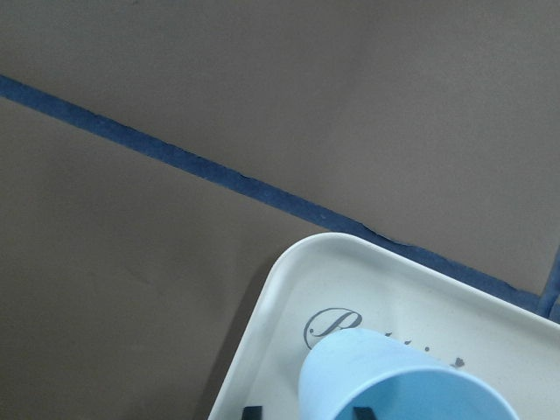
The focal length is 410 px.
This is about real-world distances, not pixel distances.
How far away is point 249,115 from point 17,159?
11.6cm

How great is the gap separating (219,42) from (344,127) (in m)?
0.077

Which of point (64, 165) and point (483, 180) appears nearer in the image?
point (64, 165)

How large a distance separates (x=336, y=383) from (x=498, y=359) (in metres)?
0.105

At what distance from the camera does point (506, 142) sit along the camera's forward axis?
222mm

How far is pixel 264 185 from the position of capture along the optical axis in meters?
0.210

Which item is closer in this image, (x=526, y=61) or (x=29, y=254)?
(x=29, y=254)

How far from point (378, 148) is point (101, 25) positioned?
0.504 ft

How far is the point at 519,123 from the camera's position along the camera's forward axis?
0.732ft

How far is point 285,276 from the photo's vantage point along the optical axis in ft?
0.675

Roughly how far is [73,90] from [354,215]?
0.155m

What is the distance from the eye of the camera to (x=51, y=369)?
19.9 cm

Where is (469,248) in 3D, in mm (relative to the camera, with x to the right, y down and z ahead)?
(102, 19, 220)

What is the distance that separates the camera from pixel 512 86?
22.3cm

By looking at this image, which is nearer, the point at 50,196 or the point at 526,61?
the point at 50,196

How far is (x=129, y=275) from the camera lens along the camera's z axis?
0.667 ft

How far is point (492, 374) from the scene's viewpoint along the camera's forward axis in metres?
0.219

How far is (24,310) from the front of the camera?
0.199 metres

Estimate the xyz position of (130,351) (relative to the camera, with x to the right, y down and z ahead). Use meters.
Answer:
(-0.075, 0.069, 0.203)

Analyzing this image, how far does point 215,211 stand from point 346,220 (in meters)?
0.068

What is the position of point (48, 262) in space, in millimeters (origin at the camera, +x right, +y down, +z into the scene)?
(-114, 24, 200)
